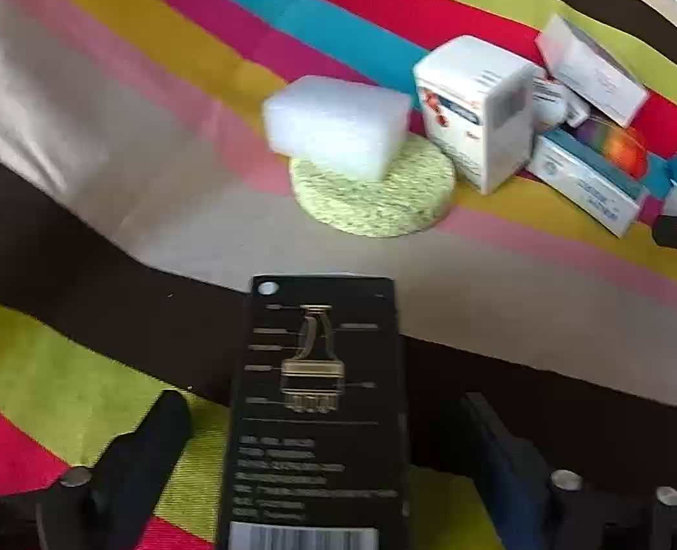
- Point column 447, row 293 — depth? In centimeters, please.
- ~15.1 centimeters.
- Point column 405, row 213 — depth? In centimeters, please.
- ~16.4 centimeters.
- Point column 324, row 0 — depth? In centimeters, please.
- ~24.4 centimeters.
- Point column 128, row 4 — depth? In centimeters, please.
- ~14.1 centimeters.
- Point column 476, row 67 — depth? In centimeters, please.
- ~15.0 centimeters.
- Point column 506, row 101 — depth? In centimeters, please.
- ~15.0 centimeters.
